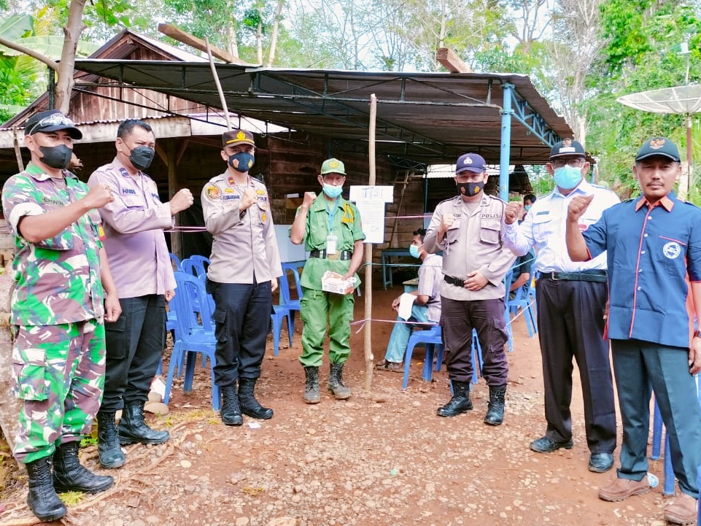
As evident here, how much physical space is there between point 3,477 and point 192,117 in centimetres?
495

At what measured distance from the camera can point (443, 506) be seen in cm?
291

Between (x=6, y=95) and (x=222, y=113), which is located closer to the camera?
(x=222, y=113)

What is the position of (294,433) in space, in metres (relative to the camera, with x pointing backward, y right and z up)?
(-3.85, -0.38, -1.15)

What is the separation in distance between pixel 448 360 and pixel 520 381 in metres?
1.37

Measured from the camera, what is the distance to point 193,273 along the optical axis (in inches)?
309

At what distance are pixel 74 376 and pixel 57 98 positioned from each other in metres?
1.81

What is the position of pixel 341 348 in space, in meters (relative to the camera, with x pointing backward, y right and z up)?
(-4.56, -0.07, -0.69)

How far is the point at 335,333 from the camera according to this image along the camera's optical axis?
454 centimetres

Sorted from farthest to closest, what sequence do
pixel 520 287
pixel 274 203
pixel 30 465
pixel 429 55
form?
pixel 429 55, pixel 274 203, pixel 520 287, pixel 30 465

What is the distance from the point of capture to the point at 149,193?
3.42 meters

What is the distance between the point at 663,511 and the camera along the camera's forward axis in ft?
8.99

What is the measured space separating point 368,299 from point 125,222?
6.99ft

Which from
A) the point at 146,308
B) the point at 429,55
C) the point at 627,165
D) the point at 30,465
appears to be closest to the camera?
the point at 30,465

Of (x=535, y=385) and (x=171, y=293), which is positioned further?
(x=535, y=385)

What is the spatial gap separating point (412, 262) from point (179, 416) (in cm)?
827

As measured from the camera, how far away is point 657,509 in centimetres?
277

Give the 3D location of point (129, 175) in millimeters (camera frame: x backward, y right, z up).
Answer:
(-3354, -1278, 508)

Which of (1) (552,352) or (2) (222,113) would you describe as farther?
(2) (222,113)

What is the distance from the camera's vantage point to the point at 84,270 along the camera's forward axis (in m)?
2.84

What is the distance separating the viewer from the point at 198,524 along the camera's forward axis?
2.78 m

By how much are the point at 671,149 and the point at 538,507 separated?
189 centimetres

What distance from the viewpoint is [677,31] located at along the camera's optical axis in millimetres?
12019
